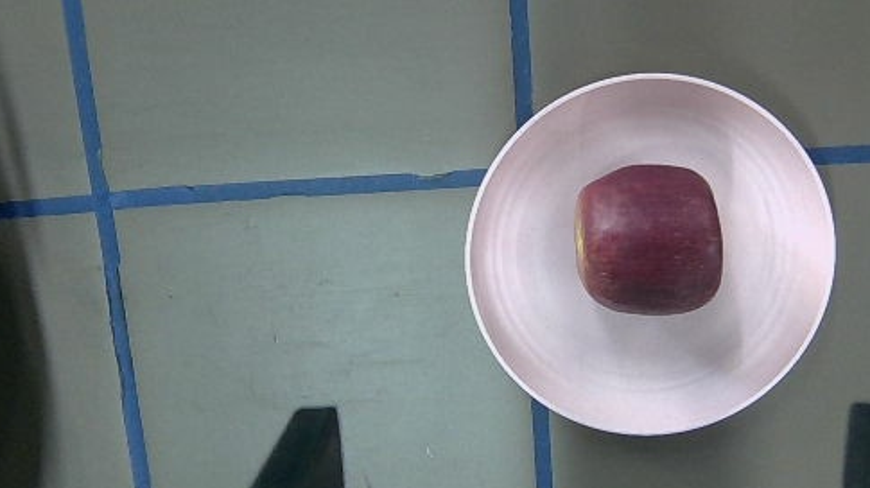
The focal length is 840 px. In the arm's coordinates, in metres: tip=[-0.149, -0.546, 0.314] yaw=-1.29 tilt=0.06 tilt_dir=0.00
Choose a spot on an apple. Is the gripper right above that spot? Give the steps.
Apple: pixel (650, 244)
Where the gripper would land: (556, 211)
Gap right in the picture: about 0.042 m
Gap up in the picture: about -0.006 m
Picture right, in the arm's axes = (cos(yaw), sin(yaw)) = (cos(-1.29), sin(-1.29)) = (0.277, -0.961)
Picture up, in the arm's axes = (-sin(yaw), cos(yaw)) = (0.961, 0.277)
Move = gap right * picture right + gap up * picture up = 0.042 * (0.277, -0.961) + (-0.006) * (0.961, 0.277) = (0.006, -0.042) m
Goal = tip + move = (-0.149, -0.546) + (0.006, -0.042) = (-0.143, -0.588) m
Distance to move = sqrt(0.006^2 + (-0.042)^2) = 0.042 m
Lined up (within 0.02 m)? 0.042 >= 0.02, so no
